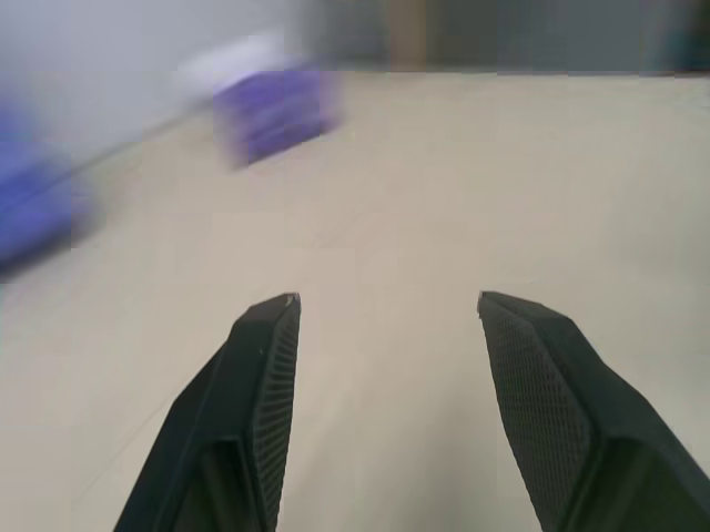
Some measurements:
What's the range from the camera to pixel <511, 303>?
(a) 0.09 m
(b) 0.04 m
(c) 0.19 m
(d) 0.02 m
=> a
Is pixel <642, 412> in excess of 0.1 m from the lens?
(a) Yes
(b) No
=> b
Say how far pixel <570, 376> is from pixel <273, 380>.
(a) 0.05 m
(b) 0.02 m
=> a
